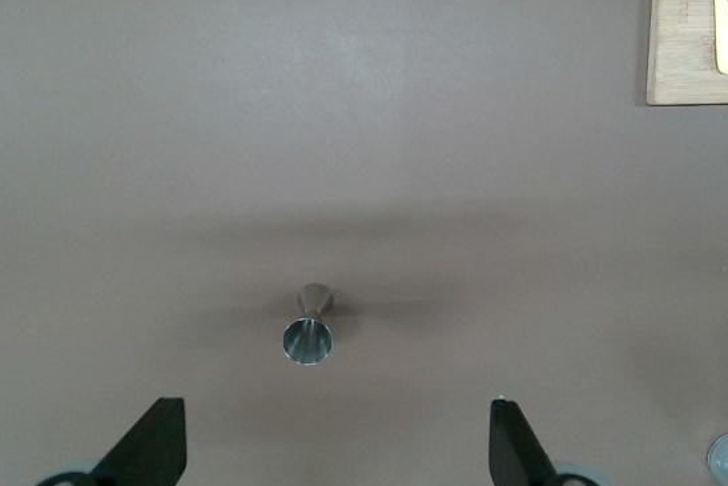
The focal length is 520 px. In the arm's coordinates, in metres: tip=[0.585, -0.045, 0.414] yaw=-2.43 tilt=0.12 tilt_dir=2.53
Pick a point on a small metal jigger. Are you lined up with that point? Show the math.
Small metal jigger: at (309, 328)
Where the gripper would land: (353, 191)
Error right in the picture ≈ -0.045 m
Error up in the picture ≈ -0.113 m
Picture right, in the arm's axes = (cos(yaw), sin(yaw)) = (cos(-2.43), sin(-2.43)) = (-0.757, -0.653)
Picture up, in the arm's axes = (-sin(yaw), cos(yaw)) = (0.653, -0.757)
Move = error right × picture right + error up × picture up = -0.045 × (-0.757, -0.653) + (-0.113) × (0.653, -0.757) = (-0.040, 0.115) m
Goal = tip + move = (0.585, -0.045) + (-0.040, 0.115) = (0.545, 0.070) m
Length of the move = √((-0.040)² + 0.115²) = 0.122 m
Lined up (within 0.02 m)? 0.122 ≥ 0.02, so no
